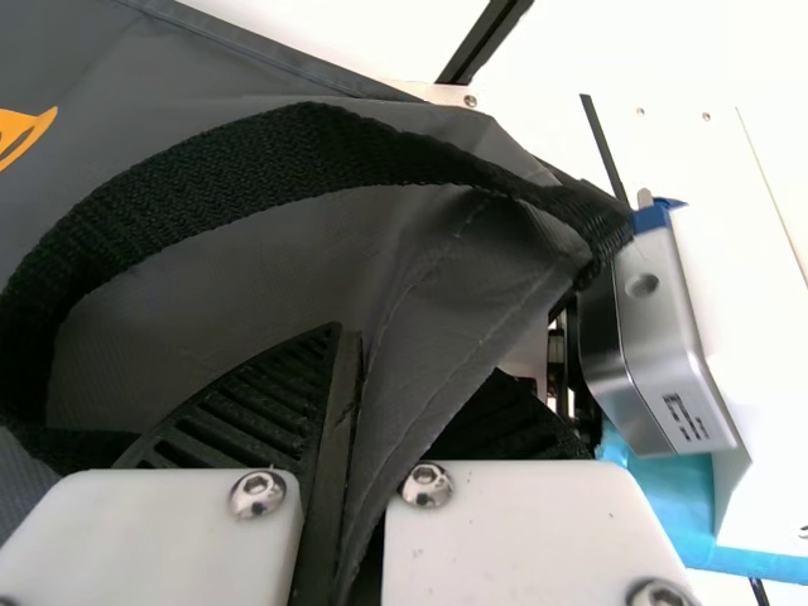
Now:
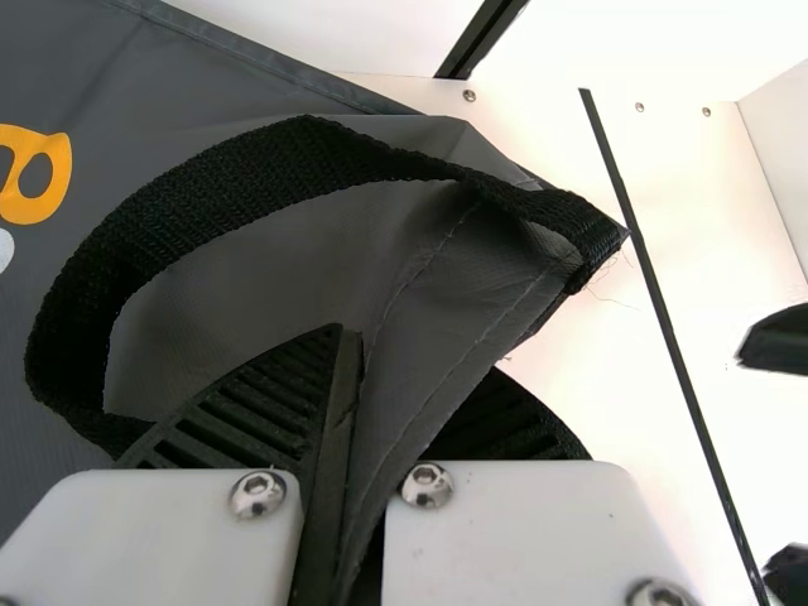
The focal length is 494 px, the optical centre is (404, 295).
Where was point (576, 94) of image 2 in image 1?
[577, 99]
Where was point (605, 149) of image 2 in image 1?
[605, 153]
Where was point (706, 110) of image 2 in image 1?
[706, 115]
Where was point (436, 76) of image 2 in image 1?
[437, 82]
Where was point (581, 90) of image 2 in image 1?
[582, 95]
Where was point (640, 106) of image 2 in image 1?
[641, 111]
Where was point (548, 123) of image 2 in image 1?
[549, 127]
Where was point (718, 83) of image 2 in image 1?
[718, 88]
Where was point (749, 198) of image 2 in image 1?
[749, 202]
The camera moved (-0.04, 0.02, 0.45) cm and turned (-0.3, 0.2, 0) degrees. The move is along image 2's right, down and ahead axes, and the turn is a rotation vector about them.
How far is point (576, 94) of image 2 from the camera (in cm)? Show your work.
In image 1: (577, 99)
Lens distortion: small
With the camera's turn undone = (577, 99) rotated by (0.3, -0.2, 0) degrees = (575, 96)
Parallax in y = 96 - 94 = 2 px, too small to triangulate
Depth by eye ≈ 56.1 cm
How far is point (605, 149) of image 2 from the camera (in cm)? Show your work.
In image 1: (605, 153)
Lens distortion: small
With the camera's turn undone = (605, 153) rotated by (0.3, -0.2, 0) degrees = (603, 150)
Parallax in x = 603 - 605 = -2 px, too small to triangulate
Depth by eye ≈ 55.4 cm
